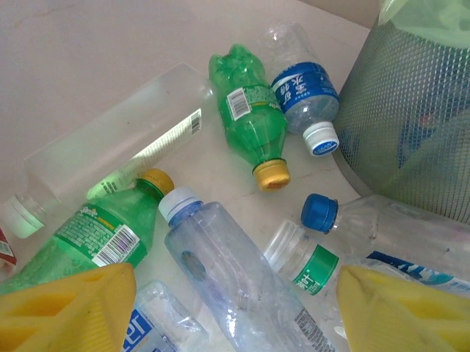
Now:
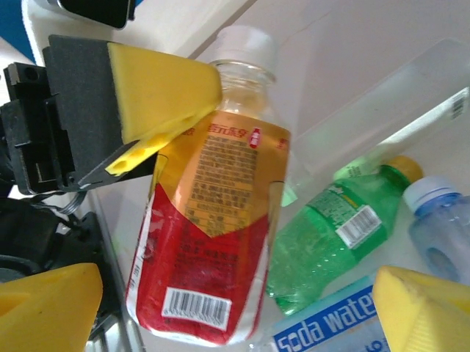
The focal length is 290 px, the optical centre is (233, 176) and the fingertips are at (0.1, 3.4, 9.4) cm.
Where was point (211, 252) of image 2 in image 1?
out of view
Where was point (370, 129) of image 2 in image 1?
[123, 142]
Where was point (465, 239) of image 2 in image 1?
[206, 240]
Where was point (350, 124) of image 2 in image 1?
[102, 136]
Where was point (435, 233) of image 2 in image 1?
[186, 239]
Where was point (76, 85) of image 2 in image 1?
out of view
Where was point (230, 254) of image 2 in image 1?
out of view
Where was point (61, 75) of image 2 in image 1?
out of view
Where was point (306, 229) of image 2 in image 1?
[55, 266]
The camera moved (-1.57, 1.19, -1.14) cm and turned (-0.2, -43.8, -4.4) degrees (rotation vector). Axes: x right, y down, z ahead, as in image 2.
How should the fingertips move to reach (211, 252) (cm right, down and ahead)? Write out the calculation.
Match in image 1: out of view, so can't triangulate
Depth ≈ 10.2 cm
Right of the camera = (x − centre x) × depth / focal length = (211 − 233) × 10.2 / 290 = -0.8 cm
Down from the camera = (y − centre y) × depth / focal length = (252 − 176) × 10.2 / 290 = 2.7 cm
From the fingertips = (right, down, depth) − fingertips = (-0.8, 2.7, 10.2) − (0.1, 3.4, 9.4) = (-0.9, -0.7, 0.8) cm
Between the fingers? maybe
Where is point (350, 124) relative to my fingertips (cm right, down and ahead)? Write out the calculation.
Match in image 1: (102, 136)
Lens distortion: small, but there's too little parallax to triangulate reliably
Depth ≈ 25.2 cm
Right of the camera = (x − centre x) × depth / focal length = (350 − 233) × 25.2 / 290 = 10.2 cm
Down from the camera = (y − centre y) × depth / focal length = (124 − 176) × 25.2 / 290 = -4.5 cm
From the fingertips = (right, down, depth) − fingertips = (10.2, -4.5, 25.2) − (0.1, 3.4, 9.4) = (10.1, -7.9, 15.8) cm
Between the fingers? no
